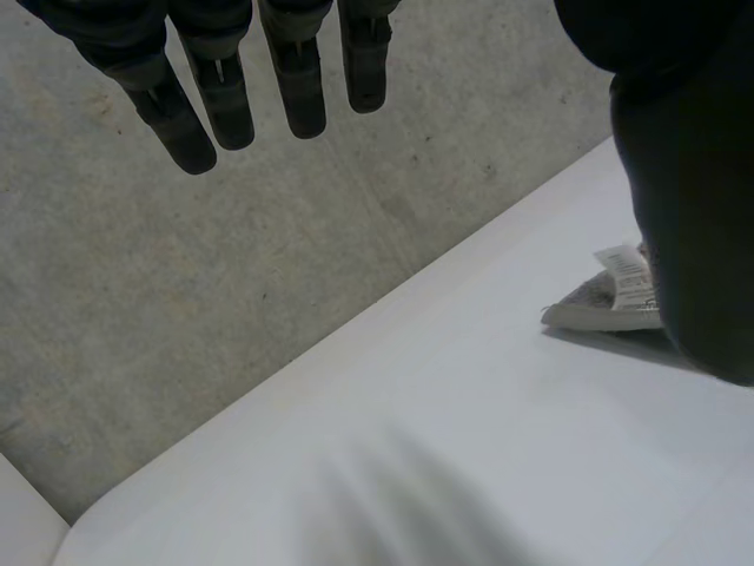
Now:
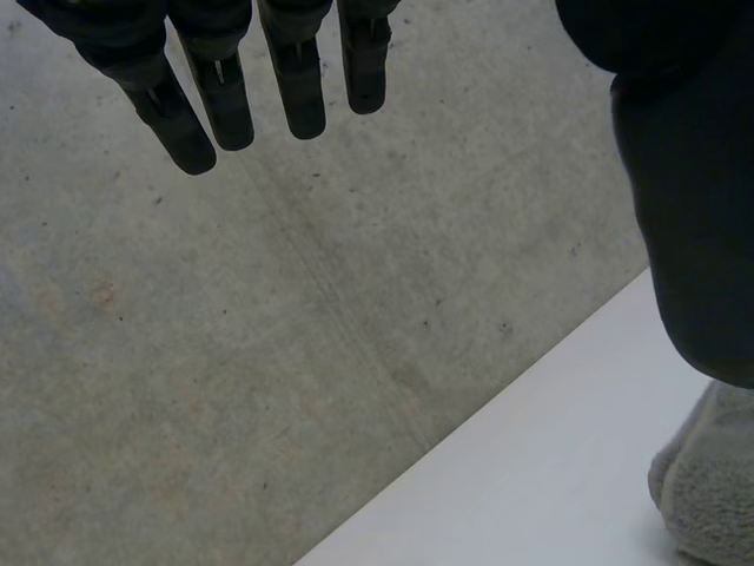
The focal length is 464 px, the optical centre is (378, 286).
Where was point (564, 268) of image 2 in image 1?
[552, 114]
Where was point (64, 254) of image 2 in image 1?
[53, 59]
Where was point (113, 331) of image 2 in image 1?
[113, 145]
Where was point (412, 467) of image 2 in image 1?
[397, 287]
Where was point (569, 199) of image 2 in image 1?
[565, 43]
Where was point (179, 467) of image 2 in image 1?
[186, 275]
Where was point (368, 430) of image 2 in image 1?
[357, 254]
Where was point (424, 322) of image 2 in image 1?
[414, 157]
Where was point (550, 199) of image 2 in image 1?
[546, 42]
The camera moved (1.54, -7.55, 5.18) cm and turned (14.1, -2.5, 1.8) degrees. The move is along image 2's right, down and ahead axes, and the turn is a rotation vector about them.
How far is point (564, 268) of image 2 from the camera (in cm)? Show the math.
In image 1: (552, 114)
Lens distortion: small
Without the rotation = (552, 114) rotated by (-14.1, 2.5, -1.8) degrees = (561, 228)
Shift in y = 228 - 268 = -40 px
Pixels from centre = 228 - 286 = -58 px
Depth = (focal length * move down - pixels from centre * move ahead) / shift = (464 * (-7.55) - (-58) * 5.18) / (-40) = (-3503.2 - (-300.44)) / (-40) = -3202.76 / (-40) = 80.1 cm
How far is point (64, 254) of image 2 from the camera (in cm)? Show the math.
In image 1: (53, 59)
Lens distortion: small
Without the rotation = (53, 59) rotated by (-14.1, 2.5, -1.8) degrees = (101, 200)
Shift in y = 200 - 254 = -54 px
Pixels from centre = 200 - 286 = -86 px
Depth = (focal length * move down - pixels from centre * move ahead) / shift = (464 * (-7.55) - (-86) * 5.18) / (-54) = (-3503.2 - (-445.48)) / (-54) = -3057.72 / (-54) = 56.6 cm
